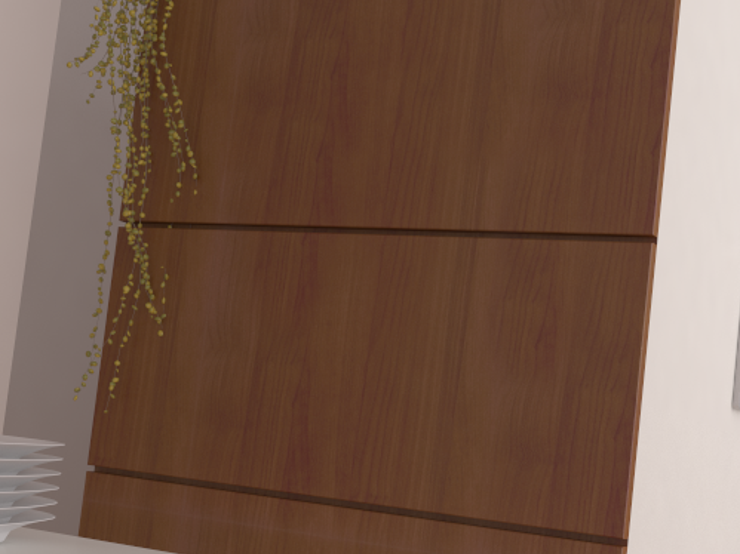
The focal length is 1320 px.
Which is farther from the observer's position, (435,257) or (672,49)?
(435,257)

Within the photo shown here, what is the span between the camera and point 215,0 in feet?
7.03

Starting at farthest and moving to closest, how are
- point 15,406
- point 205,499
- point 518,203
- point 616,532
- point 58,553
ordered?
1. point 15,406
2. point 205,499
3. point 518,203
4. point 616,532
5. point 58,553

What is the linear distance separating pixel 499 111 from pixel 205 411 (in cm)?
64

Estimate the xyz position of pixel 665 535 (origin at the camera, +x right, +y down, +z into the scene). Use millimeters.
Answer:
(419, 368, 1842)

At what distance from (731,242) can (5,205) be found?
10.4ft

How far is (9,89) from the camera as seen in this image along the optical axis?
4747 millimetres

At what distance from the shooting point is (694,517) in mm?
1978

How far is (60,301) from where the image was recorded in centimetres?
473

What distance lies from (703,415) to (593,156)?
0.48m

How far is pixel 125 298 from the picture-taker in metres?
2.06

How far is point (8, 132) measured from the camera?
186 inches

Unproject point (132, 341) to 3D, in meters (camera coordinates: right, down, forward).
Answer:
(-0.38, 0.10, 2.11)

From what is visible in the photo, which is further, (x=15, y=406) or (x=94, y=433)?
(x=15, y=406)

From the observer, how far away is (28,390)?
4.61 m

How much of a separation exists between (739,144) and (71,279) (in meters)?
3.17

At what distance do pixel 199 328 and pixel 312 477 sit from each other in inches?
12.3

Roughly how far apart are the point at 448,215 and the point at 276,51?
0.42 metres

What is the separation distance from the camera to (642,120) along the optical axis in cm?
176

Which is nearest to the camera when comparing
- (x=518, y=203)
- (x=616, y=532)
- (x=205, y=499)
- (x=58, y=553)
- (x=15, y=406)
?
(x=58, y=553)

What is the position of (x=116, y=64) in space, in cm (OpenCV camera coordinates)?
(-94, -79, 496)

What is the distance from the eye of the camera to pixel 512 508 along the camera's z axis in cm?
176

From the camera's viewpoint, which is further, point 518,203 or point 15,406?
point 15,406
